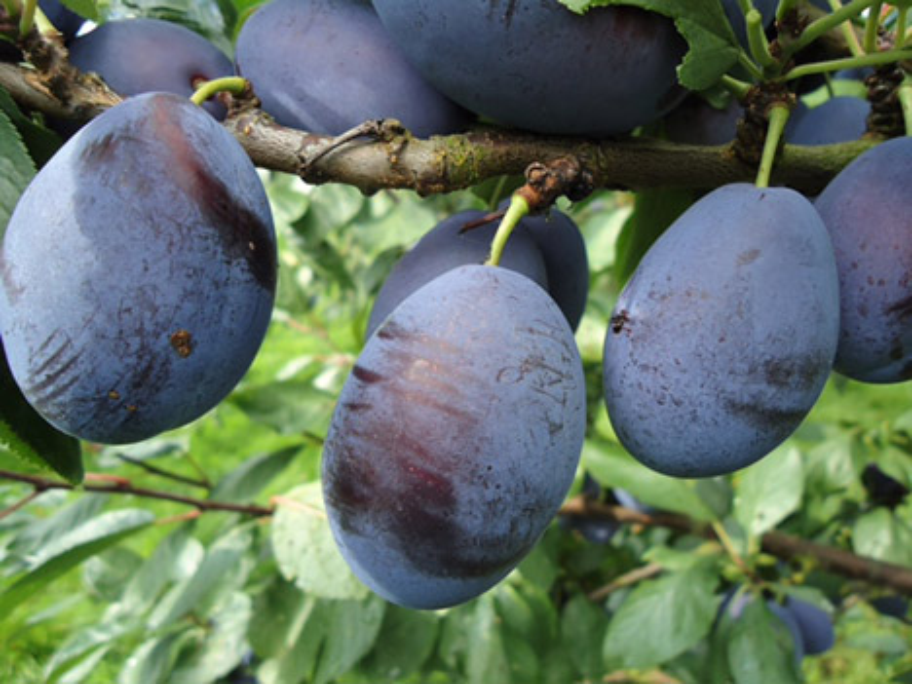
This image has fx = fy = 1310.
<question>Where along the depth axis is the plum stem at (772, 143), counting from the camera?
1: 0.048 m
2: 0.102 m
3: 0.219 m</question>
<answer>3</answer>
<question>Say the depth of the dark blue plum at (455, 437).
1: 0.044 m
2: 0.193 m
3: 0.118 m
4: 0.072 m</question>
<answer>2</answer>
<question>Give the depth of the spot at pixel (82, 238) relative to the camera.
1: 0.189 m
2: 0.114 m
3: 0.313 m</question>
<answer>1</answer>
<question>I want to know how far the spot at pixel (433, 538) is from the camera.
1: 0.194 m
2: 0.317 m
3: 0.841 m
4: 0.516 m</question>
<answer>1</answer>
